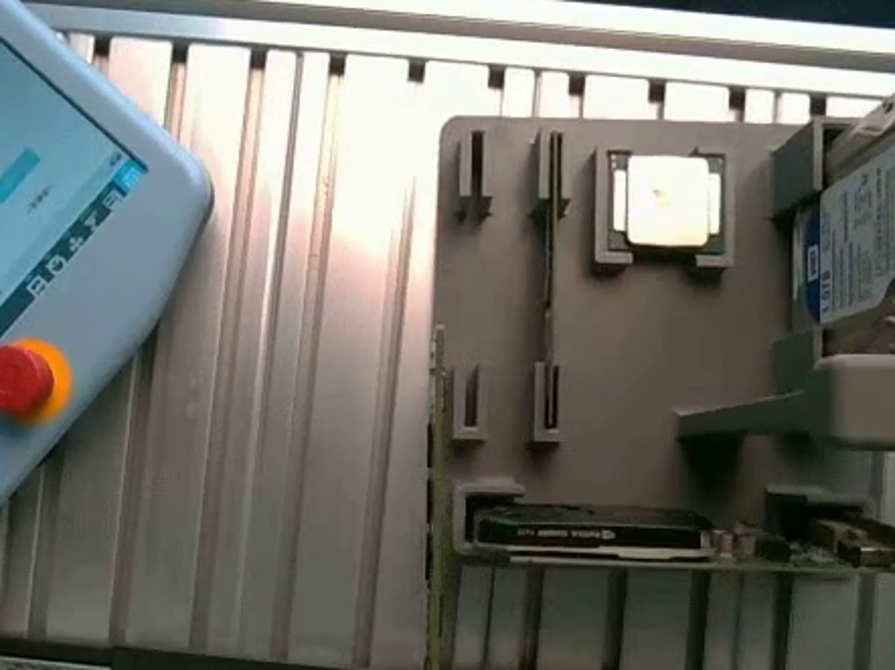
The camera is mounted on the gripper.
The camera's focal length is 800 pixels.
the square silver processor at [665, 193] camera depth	0.369 meters
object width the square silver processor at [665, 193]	0.049 meters
